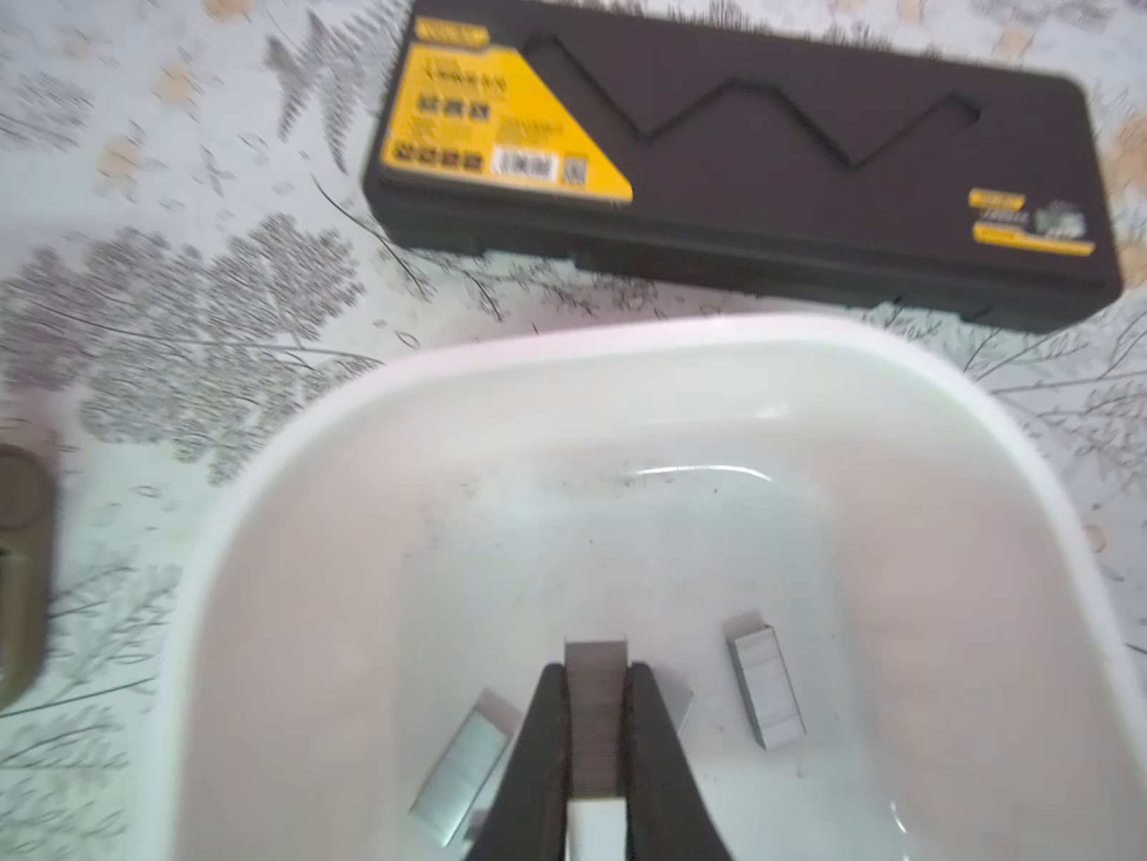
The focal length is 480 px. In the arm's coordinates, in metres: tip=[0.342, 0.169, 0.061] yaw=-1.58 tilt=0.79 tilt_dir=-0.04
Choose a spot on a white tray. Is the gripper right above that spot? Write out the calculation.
White tray: pixel (663, 336)
Going straight down, the gripper lands at: (593, 694)
Offset right in the image: about 0.013 m
Offset up in the image: about 0.064 m
Image right, in the arm's axes = (cos(yaw), sin(yaw)) = (cos(-1.58), sin(-1.58)) = (-0.009, -1.000)
Image up, in the arm's axes = (-sin(yaw), cos(yaw)) = (1.000, -0.009)
Move = offset right * image right + offset up * image up = 0.013 * (-0.009, -1.000) + 0.064 * (1.000, -0.009) = (0.064, -0.014) m
Target = tip + move = (0.342, 0.169) + (0.064, -0.014) = (0.406, 0.155) m
Distance to move = sqrt(0.064^2 + (-0.014)^2) = 0.066 m
Lined up (within 0.02 m)? 0.066 >= 0.02, so no
